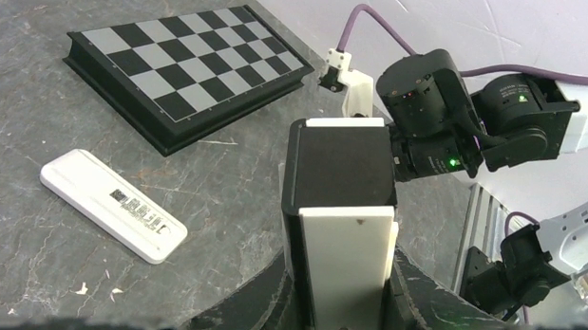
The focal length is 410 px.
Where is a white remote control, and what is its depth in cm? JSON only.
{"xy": [75, 175], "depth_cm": 36.4}
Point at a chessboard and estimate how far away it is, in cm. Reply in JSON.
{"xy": [187, 69], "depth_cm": 50.3}
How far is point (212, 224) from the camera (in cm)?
44.1
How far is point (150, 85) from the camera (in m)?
0.45
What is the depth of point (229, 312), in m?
0.08
